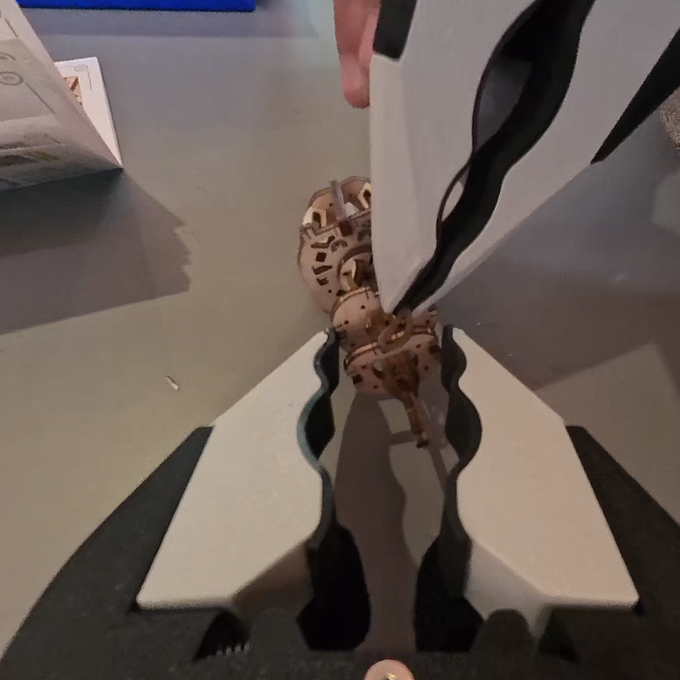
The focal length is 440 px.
Distance from camera: which is greater, pixel (179, 455) or pixel (4, 137)? Format: JSON
Answer: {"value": "pixel (4, 137)"}
Report the depth difference of pixel (391, 53) with respect to pixel (394, 665). (Unit: metres) Format: JSON
Answer: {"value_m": 0.05}
what depth is pixel (527, 6) at
(Unit: metres) Format: JSON
Answer: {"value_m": 0.09}
From the camera's viewpoint, is pixel (353, 535) closer in than pixel (196, 377)? Format: JSON
Answer: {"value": true}
How much distance lies between pixel (391, 53) and pixel (353, 535), point to point? (Unit: metres) Format: JSON
Answer: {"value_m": 0.14}
Give the 3D distance separating pixel (196, 377) and pixel (4, 137). (Unit: metres) Format: JSON
Answer: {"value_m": 0.09}
